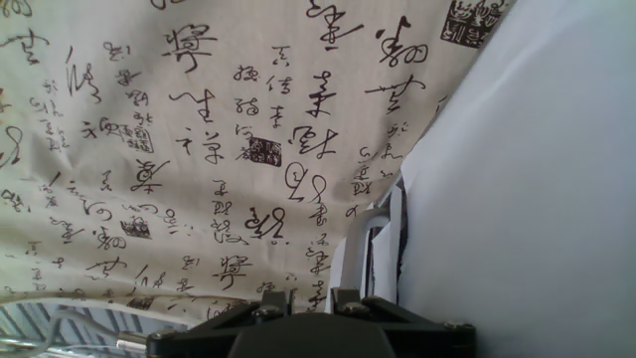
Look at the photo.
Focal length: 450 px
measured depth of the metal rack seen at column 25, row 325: 77.0 centimeters
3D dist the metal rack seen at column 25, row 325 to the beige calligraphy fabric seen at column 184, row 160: 58.9 centimeters
